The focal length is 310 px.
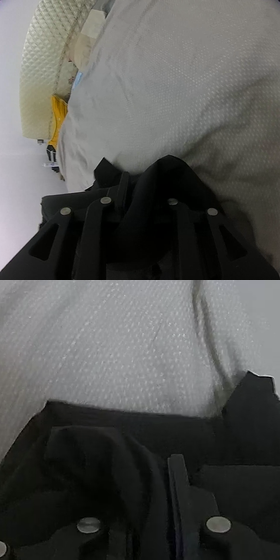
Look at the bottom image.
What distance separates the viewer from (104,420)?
248mm

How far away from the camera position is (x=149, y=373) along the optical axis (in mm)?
300

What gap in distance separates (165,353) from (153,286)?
73mm

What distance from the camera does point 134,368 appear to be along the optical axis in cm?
29.3

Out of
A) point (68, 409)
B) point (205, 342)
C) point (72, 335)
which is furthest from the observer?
point (205, 342)

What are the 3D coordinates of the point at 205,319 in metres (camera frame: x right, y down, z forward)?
(0.074, -0.113, 0.329)

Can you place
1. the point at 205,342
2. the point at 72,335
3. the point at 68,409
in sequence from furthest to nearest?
the point at 205,342
the point at 72,335
the point at 68,409

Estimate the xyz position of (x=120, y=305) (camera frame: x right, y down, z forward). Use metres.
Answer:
(-0.021, -0.111, 0.286)

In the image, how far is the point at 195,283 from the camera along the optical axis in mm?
322

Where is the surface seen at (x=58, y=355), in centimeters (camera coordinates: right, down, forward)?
(-7.3, -5.5, 26.2)

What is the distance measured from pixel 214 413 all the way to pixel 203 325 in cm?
9.9

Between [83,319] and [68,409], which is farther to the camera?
[83,319]

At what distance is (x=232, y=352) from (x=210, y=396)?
0.06 metres

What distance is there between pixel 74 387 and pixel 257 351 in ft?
0.77

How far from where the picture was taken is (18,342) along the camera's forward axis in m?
0.25

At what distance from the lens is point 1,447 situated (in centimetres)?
24.2

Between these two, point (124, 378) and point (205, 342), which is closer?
point (124, 378)

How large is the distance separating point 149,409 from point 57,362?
98 millimetres

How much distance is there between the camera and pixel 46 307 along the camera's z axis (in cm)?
25.5

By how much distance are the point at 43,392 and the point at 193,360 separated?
0.16 m

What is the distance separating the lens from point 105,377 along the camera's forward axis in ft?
0.92

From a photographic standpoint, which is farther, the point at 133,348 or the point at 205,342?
the point at 205,342

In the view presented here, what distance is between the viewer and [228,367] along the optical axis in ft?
1.11
